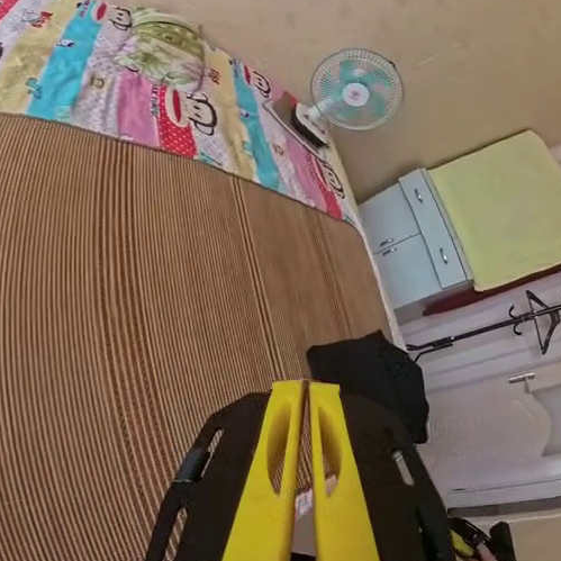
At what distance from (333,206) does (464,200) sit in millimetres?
1303

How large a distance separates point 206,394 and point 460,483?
2.38m

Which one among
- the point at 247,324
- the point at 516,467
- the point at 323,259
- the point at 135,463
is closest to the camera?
the point at 135,463

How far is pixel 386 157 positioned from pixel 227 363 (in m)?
1.88

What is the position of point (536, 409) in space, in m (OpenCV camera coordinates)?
(1.769, 0.743, 1.584)

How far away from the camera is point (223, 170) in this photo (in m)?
0.79

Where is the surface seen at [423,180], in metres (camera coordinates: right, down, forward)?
(0.920, -0.724, 2.013)

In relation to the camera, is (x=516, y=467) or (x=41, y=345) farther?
(x=516, y=467)

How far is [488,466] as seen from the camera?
5.548 feet

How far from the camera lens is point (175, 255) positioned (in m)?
0.57

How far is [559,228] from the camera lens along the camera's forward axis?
1.53 meters

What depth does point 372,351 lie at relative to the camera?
0.84m

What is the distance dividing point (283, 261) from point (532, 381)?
6.554 feet

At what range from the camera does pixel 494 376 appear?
1.83m

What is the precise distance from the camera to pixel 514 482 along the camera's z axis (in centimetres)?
152.8

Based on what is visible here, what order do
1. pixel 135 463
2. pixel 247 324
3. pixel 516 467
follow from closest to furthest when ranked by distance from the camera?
pixel 135 463, pixel 247 324, pixel 516 467

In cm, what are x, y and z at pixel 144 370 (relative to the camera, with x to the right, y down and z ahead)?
(-19.8, 11.8, 42.1)

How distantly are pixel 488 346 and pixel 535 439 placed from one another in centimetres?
75.7

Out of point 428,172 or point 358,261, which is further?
point 428,172

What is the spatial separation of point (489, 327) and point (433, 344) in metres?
0.42

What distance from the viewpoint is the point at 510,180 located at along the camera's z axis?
5.749 feet

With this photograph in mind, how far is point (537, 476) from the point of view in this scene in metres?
1.44
